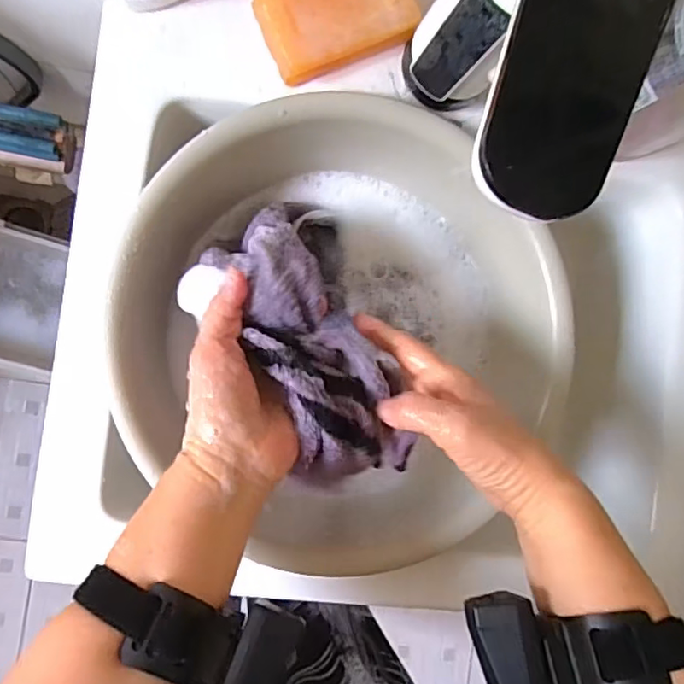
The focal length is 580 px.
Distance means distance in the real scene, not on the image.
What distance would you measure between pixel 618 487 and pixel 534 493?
222mm

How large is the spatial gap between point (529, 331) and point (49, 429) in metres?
0.358

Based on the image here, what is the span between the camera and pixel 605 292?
0.544 metres

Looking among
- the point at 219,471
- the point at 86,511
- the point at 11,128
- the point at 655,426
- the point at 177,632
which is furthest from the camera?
the point at 11,128

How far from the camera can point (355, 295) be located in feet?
1.592

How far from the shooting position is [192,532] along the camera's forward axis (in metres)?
0.286

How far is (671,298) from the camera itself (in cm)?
47.9

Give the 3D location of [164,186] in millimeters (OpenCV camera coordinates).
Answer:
(-118, -103, 376)

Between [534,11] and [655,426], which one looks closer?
[534,11]

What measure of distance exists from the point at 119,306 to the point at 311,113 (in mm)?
187

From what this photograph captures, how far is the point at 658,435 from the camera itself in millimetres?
472

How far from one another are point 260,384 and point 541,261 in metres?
0.231

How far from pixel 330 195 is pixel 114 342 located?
219 millimetres

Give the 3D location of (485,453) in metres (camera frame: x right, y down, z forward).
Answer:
(0.077, 0.060, 0.320)

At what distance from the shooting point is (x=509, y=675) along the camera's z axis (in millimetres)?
296

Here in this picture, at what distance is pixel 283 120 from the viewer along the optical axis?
0.400m

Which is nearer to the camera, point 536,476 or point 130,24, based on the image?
point 536,476

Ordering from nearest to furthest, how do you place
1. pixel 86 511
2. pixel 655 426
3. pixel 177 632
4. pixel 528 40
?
pixel 528 40
pixel 177 632
pixel 86 511
pixel 655 426

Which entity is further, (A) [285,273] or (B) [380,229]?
(B) [380,229]

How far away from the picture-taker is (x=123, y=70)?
393mm

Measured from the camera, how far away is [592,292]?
55.5 centimetres

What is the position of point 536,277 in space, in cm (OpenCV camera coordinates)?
(14.5, -4.8, 44.5)

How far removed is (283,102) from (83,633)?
1.091 feet
